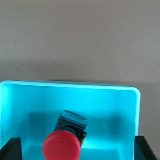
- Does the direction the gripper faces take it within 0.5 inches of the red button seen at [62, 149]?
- no
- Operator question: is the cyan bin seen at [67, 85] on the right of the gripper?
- no
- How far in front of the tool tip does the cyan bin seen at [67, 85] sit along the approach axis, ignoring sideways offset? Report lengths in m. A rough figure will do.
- about 0.03 meters
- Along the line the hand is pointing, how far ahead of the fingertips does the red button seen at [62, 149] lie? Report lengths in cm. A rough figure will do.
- about 2 centimeters
